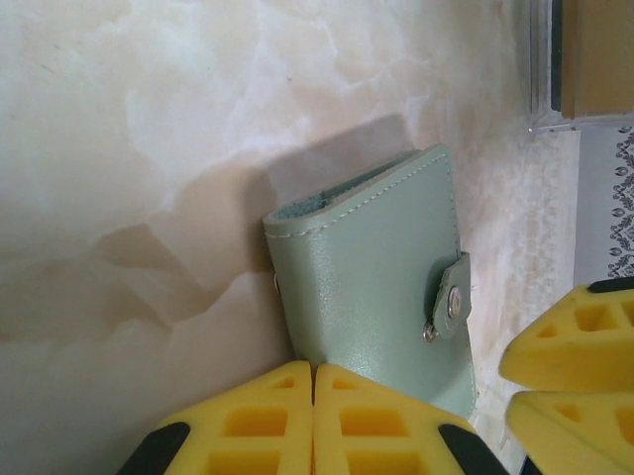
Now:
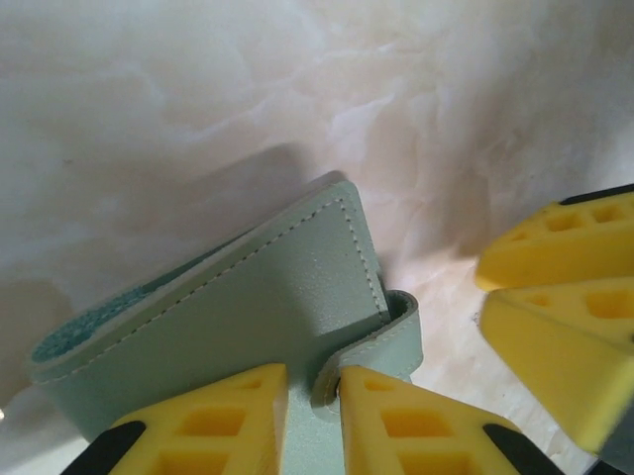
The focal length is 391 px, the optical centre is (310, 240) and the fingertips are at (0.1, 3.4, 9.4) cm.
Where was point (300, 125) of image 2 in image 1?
[392, 99]
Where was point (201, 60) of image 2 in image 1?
[353, 35]
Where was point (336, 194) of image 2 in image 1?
[443, 150]
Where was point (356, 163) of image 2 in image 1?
[414, 136]
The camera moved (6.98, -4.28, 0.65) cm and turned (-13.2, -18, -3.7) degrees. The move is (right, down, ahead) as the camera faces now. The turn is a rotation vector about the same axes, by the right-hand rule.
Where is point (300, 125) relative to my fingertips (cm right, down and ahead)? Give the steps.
Same point in image 1: (392, 99)
Lens distortion: small
With the camera's turn undone = (392, 99) rotated by (13.2, 18, 3.7) degrees = (573, -34)
Parallax in x = 573 - 300 = 273 px
Pixels from centre = 573 - 310 = 263 px
Depth = (focal length * move right - pixels from centre * move ahead) / parallax = (391 * 6.98 - 263 * 0.65) / 273 = (2729.18 - 170.95) / 273 = 2558.23 / 273 = 9.4 cm
Right of the camera = (x - centre x) * depth / focal length = (300 - 310) * 9.4 / 391 = -0.2 cm
Down from the camera = (y - centre y) * depth / focal length = (125 - 240) * 9.4 / 391 = -2.8 cm
From the fingertips = (right, down, depth) - fingertips = (-0.2, -2.8, 9.4) - (0.1, 3.4, 9.4) = (-0.3, -6.2, 0.0) cm
Would closing now pinch that exact spot? no
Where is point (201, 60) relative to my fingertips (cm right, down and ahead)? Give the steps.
Same point in image 1: (353, 35)
Lens distortion: small
With the camera's turn undone = (353, 35) rotated by (13.2, 18, 3.7) degrees = (530, -122)
Parallax in x = 530 - 201 = 329 px
Pixels from centre = 530 - 310 = 220 px
Depth = (focal length * move right - pixels from centre * move ahead) / parallax = (391 * 6.98 - 220 * 0.65) / 329 = (2729.18 - 143) / 329 = 2586.18 / 329 = 7.9 cm
Right of the camera = (x - centre x) * depth / focal length = (201 - 310) * 7.9 / 391 = -2.2 cm
Down from the camera = (y - centre y) * depth / focal length = (60 - 240) * 7.9 / 391 = -3.6 cm
From the fingertips = (right, down, depth) - fingertips = (-2.2, -3.6, 7.9) - (0.1, 3.4, 9.4) = (-2.3, -7.0, -1.5) cm
Would closing now pinch that exact spot? no
